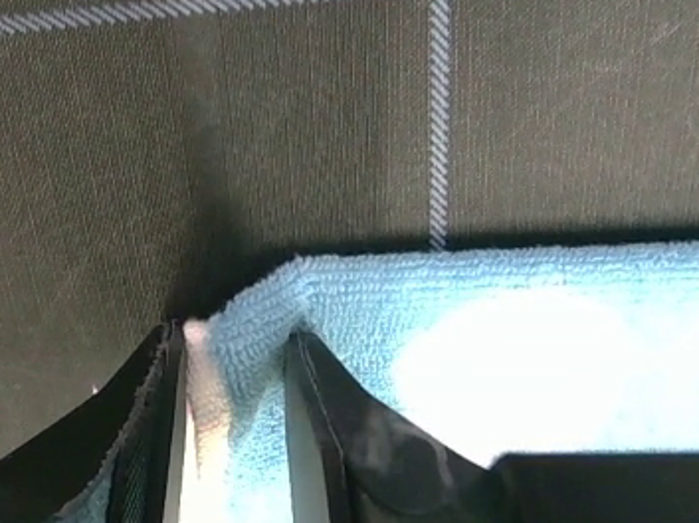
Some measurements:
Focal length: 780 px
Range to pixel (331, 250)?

around 146 millimetres

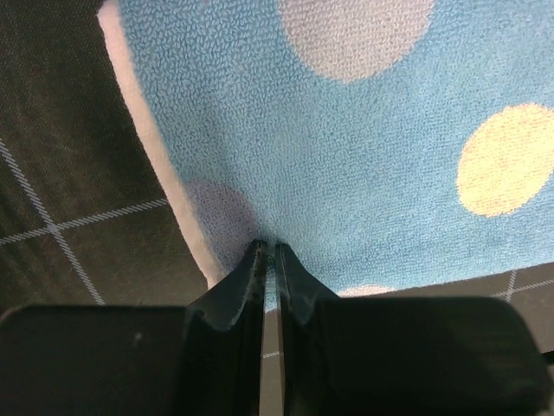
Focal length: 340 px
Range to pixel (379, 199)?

around 133 millimetres

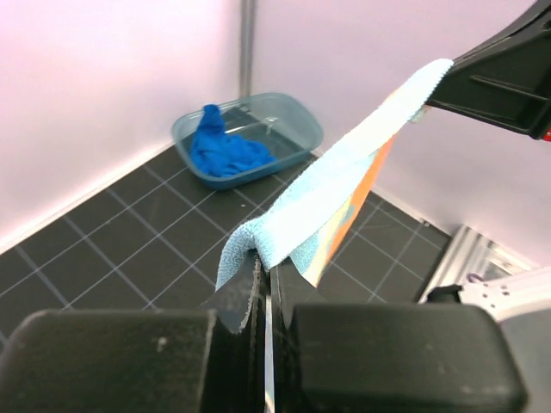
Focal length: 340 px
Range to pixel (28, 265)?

around 667 millimetres

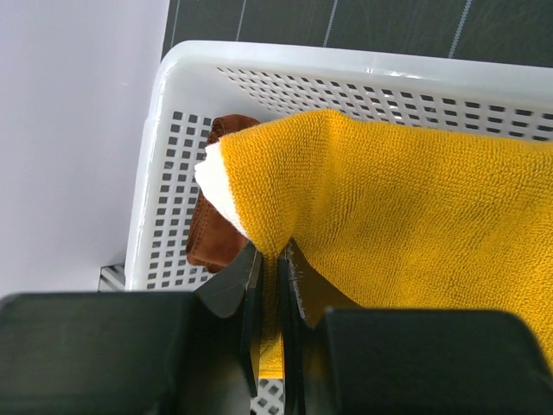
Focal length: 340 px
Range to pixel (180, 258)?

around 315 millimetres

